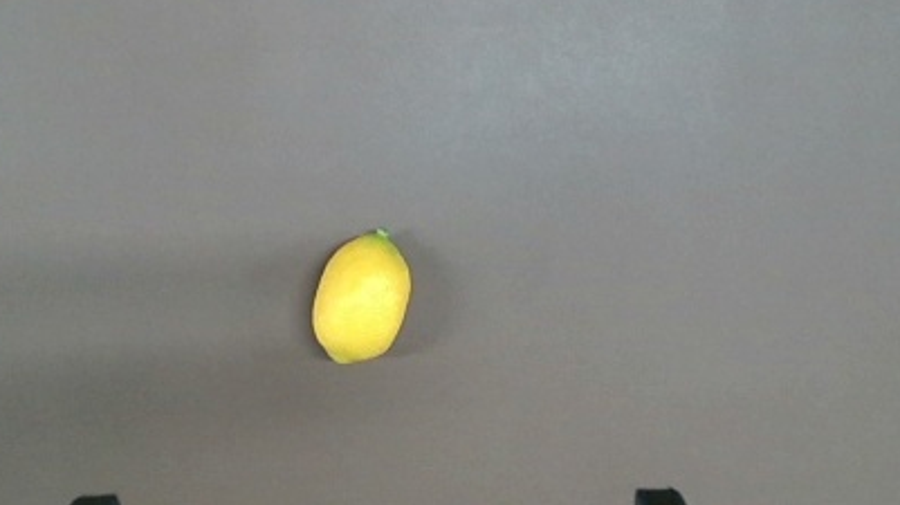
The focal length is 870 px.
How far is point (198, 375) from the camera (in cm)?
61.9
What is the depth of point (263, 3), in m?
0.604
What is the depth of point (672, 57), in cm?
61.3
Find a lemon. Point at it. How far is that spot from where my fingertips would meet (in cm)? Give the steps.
Where the fingertips would meet: at (381, 503), depth ≈ 16.4 cm
Lemon: at (360, 301), depth ≈ 55.8 cm
Forward = object depth - fingertip depth = 55.8 - 16.4 = 39.4 cm
Right of the fingertips ≈ -4.0 cm
Down from the fingertips ≈ 1.4 cm
Total distance = √(forward² + right² + down²) = √(39.4² + (-4.0)² + 1.4²) = 39.6 cm
